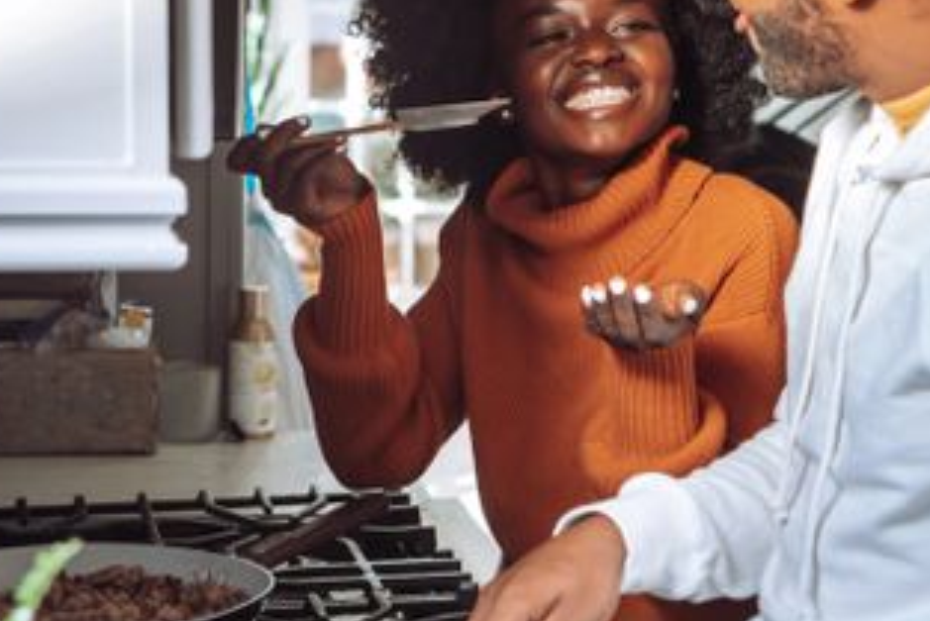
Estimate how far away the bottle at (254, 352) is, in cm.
319.7
